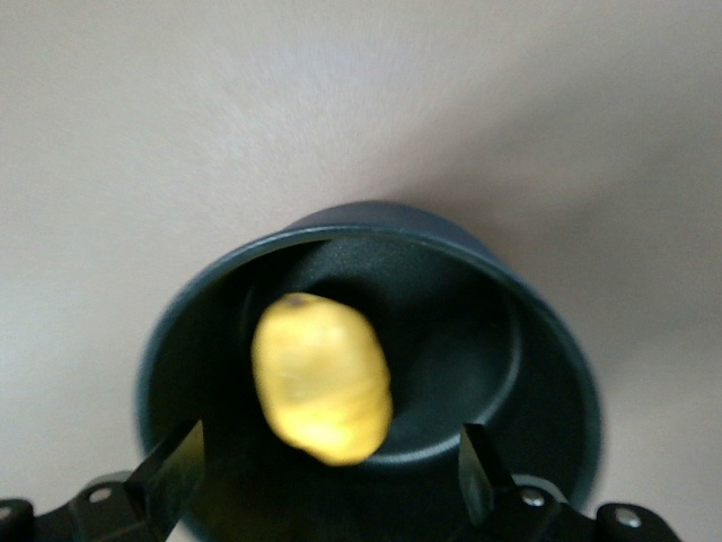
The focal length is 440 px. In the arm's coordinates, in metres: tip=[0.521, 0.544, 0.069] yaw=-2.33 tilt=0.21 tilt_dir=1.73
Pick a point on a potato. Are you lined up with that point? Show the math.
Potato: pixel (322, 378)
Going straight down, the gripper lands at: (344, 397)
Gap right in the picture ~ -0.009 m
Gap up in the picture ~ 0.008 m
Picture right, in the arm's axes = (cos(yaw), sin(yaw)) = (cos(-2.33), sin(-2.33)) = (-0.688, -0.725)
Picture up, in the arm's axes = (-sin(yaw), cos(yaw)) = (0.725, -0.688)
Move = gap right * picture right + gap up * picture up = -0.009 * (-0.688, -0.725) + 0.008 * (0.725, -0.688) = (0.012, 0.001) m
Goal = tip + move = (0.521, 0.544) + (0.012, 0.001) = (0.533, 0.545) m
Distance to move = sqrt(0.012**2 + 0.001**2) = 0.012 m
Lined up (within 0.02 m)? 0.012 < 0.02, so yes
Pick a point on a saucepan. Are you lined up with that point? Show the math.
Saucepan: pixel (451, 361)
Going straight down, the gripper lands at: (344, 397)
Gap right in the picture ~ 0.049 m
Gap up in the picture ~ -0.007 m (measured in the arm's xy plane; from this camera angle, the point appears above the landing spot)
Picture right, in the arm's axes = (cos(yaw), sin(yaw)) = (cos(-2.33), sin(-2.33)) = (-0.688, -0.725)
Picture up, in the arm's axes = (-sin(yaw), cos(yaw)) = (0.725, -0.688)
Move = gap right * picture right + gap up * picture up = 0.049 * (-0.688, -0.725) + (-0.007) * (0.725, -0.688) = (-0.039, -0.031) m
Goal = tip + move = (0.521, 0.544) + (-0.039, -0.031) = (0.482, 0.513) m
Distance to move = sqrt((-0.039)**2 + (-0.031)**2) = 0.050 m
Lined up (within 0.02 m)? 0.050 >= 0.02, so no
